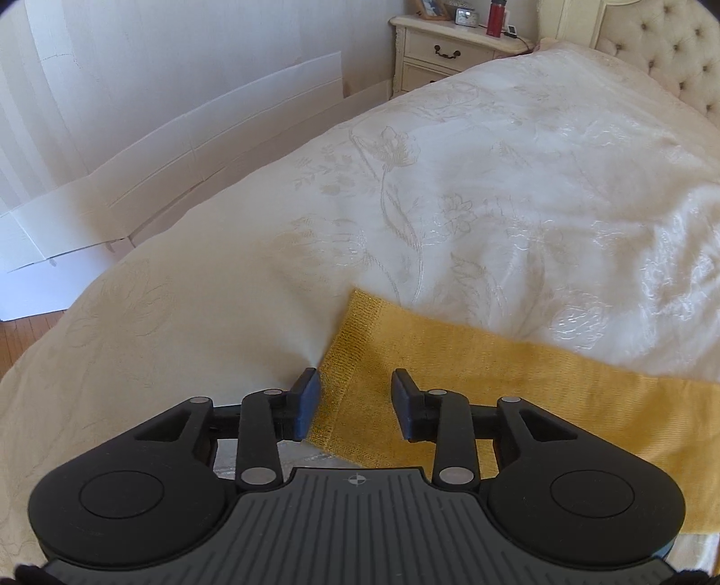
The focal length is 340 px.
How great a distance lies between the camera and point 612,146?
1.140ft

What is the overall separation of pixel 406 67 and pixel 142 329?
1561 mm

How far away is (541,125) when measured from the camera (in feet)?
1.089

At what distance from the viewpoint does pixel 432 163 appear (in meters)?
0.245

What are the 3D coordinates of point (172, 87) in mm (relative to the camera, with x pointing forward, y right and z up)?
(641, -478, 558)

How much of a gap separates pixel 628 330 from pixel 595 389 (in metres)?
0.074

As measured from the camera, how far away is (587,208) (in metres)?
0.264

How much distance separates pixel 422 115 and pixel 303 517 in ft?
1.041

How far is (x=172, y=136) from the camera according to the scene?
739mm

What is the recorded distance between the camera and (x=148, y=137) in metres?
0.678

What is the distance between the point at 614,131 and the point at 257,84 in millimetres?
955

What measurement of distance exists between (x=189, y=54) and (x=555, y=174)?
0.879 metres

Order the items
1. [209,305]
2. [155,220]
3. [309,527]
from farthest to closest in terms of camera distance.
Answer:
[155,220] > [209,305] > [309,527]

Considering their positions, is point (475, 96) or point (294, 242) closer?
point (294, 242)

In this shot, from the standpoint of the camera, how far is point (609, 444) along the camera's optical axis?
6.0 centimetres

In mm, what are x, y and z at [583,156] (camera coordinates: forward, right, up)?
(316, 278, 180)

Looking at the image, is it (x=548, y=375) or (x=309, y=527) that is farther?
(x=548, y=375)

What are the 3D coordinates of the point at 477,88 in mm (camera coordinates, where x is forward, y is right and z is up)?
(349, 154, 274)

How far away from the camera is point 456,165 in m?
0.251

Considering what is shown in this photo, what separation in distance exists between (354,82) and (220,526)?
1457 mm

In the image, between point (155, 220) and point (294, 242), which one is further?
point (155, 220)

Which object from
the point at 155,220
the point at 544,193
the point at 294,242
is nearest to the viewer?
the point at 294,242

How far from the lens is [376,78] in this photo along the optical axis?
1.239 m
